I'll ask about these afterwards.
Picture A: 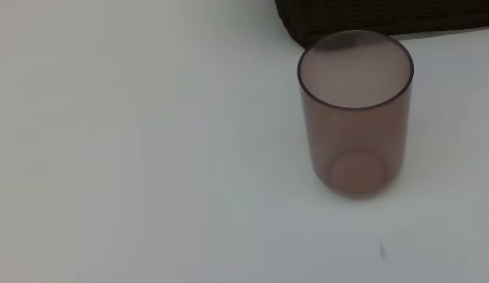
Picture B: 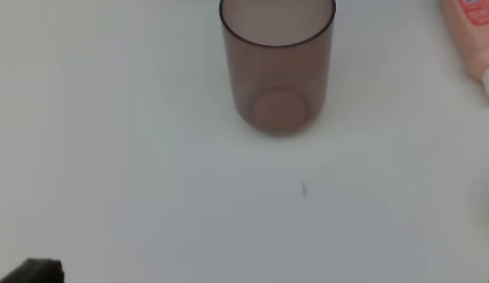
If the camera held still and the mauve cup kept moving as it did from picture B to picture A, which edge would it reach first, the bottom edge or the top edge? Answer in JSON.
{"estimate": "the bottom edge"}
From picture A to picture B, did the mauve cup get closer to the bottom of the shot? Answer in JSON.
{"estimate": "no"}
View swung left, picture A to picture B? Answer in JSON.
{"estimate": "no"}
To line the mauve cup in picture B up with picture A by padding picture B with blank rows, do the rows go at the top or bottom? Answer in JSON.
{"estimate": "top"}
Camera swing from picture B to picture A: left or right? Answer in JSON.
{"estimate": "left"}
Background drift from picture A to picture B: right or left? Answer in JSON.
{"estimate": "left"}
